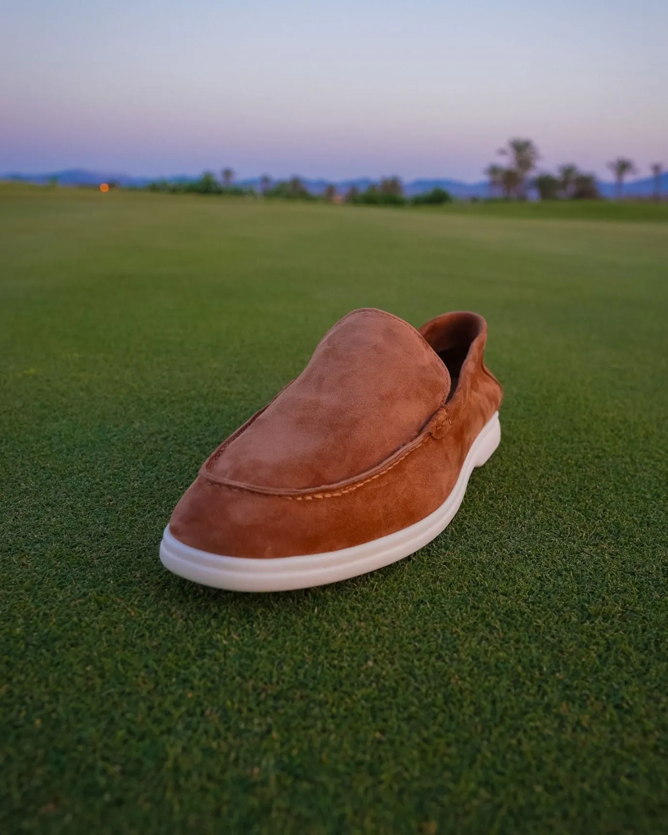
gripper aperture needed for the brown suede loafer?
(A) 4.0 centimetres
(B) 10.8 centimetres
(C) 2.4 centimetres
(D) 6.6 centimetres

(B)

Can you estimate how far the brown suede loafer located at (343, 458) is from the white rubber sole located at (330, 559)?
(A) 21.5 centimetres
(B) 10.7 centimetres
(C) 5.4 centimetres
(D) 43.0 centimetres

(C)

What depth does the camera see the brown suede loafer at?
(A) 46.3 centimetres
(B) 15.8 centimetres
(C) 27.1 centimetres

(A)

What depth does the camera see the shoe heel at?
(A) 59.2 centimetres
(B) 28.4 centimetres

(A)

